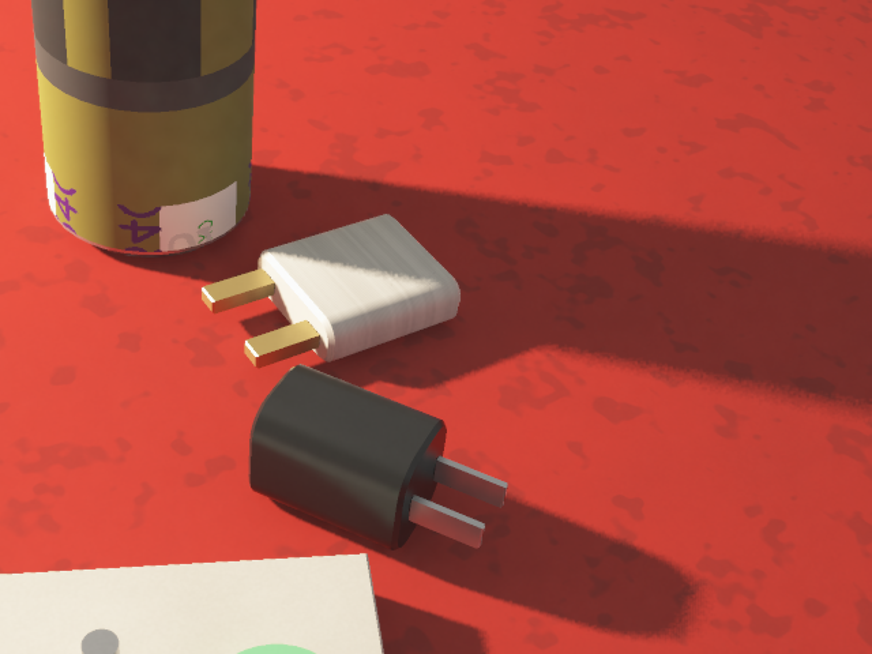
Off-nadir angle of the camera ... 50 deg
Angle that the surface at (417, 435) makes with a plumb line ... 89 deg
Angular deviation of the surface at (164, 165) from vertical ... 0 deg
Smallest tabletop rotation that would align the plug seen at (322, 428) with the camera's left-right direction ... 24 deg
